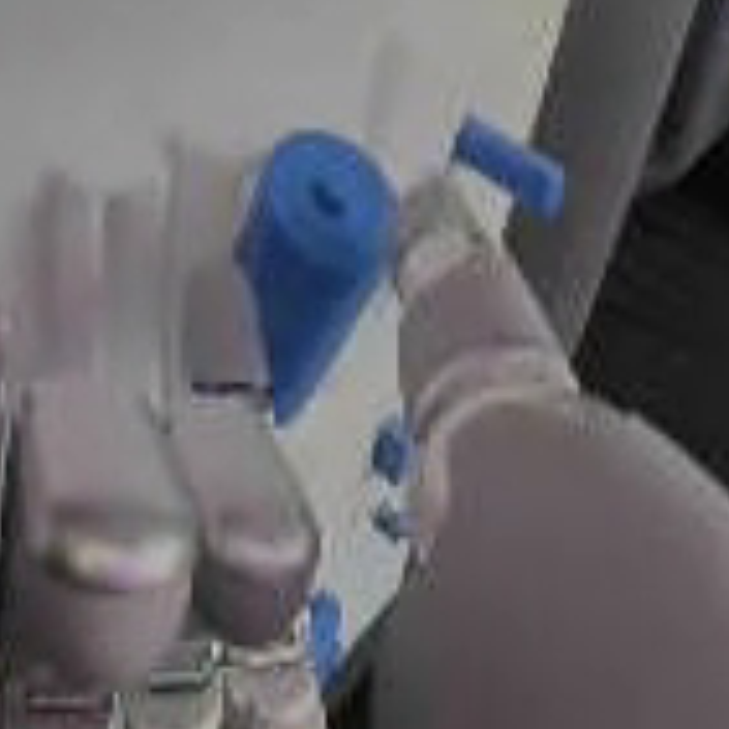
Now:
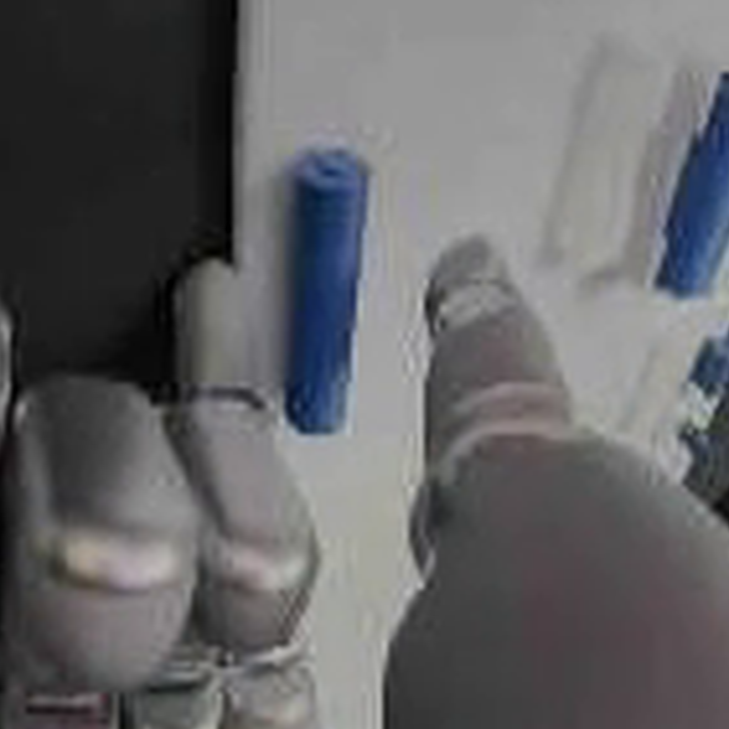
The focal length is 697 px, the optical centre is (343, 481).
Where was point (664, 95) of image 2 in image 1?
[203, 213]
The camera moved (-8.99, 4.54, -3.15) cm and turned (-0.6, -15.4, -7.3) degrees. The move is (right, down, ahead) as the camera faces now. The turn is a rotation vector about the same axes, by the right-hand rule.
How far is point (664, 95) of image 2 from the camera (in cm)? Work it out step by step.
In image 1: (203, 213)
Lens distortion: too large to triangulate
Depth by eye ~ 20.7 cm
